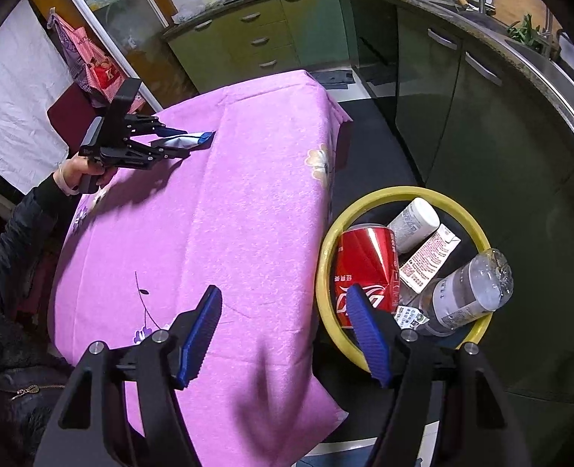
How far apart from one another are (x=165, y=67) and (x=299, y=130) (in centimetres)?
160.4

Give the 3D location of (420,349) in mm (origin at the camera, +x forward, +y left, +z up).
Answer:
(64, -47, -40)

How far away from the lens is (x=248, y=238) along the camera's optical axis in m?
0.244

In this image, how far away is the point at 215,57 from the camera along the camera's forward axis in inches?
52.04

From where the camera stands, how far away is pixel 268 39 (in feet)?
4.078

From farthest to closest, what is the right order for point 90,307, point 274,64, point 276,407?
point 274,64 > point 90,307 > point 276,407

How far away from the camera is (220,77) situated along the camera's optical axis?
1.510 meters

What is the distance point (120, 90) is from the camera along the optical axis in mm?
199

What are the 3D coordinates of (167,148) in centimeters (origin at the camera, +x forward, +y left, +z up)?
(30.5, 18.1, 12.9)

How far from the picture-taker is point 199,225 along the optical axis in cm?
26.9

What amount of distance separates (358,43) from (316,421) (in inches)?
67.50

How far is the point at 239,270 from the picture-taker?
0.232 metres

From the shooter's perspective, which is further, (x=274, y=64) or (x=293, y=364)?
(x=274, y=64)

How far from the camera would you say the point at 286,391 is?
17.4cm

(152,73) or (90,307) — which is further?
(152,73)

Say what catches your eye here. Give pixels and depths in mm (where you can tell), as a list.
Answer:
- yellow-rimmed bin (327, 247): 262 mm
- red can (366, 263): 226 mm
- white container (414, 221): 248 mm
- clear bottle (472, 289)

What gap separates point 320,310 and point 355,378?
695 millimetres

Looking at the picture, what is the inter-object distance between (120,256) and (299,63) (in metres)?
1.827
